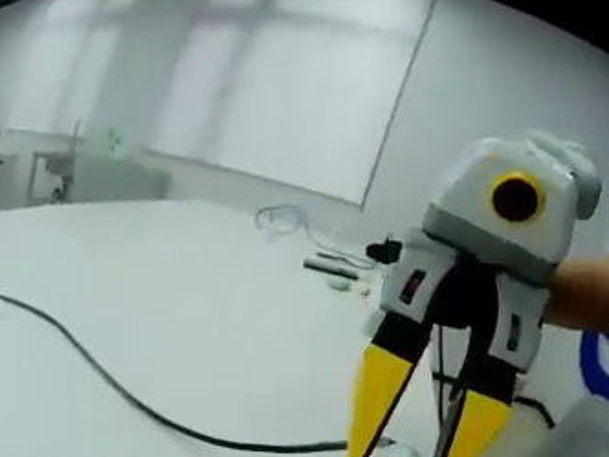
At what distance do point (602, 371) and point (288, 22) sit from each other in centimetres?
301.8

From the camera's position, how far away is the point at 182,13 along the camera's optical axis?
2.767m

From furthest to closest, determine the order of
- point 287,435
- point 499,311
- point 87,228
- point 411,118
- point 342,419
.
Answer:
point 411,118, point 87,228, point 342,419, point 287,435, point 499,311

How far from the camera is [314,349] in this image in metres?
0.565

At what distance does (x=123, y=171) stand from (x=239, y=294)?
130.8cm

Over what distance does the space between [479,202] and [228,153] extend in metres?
2.601

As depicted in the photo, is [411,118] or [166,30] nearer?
[411,118]

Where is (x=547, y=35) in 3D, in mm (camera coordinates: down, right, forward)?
(-1459, 1536, 2090)

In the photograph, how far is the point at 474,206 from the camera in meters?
0.178

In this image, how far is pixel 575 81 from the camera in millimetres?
2036

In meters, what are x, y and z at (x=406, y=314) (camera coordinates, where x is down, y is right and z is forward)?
(0.039, 0.047, 0.171)

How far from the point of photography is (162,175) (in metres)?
2.782

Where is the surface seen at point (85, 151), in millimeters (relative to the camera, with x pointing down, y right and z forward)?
(-759, -1943, 2989)

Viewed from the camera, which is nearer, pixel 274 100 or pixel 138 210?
pixel 138 210

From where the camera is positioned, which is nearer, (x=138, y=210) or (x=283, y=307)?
(x=283, y=307)

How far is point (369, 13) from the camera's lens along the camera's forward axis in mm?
2409

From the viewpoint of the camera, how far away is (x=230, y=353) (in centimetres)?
49.2

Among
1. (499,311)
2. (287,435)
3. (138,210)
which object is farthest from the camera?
(138,210)

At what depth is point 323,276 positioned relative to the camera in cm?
106.8

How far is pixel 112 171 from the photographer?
1.625 metres

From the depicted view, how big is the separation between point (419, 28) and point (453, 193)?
2.621 m

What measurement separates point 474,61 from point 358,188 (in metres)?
1.154

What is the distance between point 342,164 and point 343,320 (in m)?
1.829
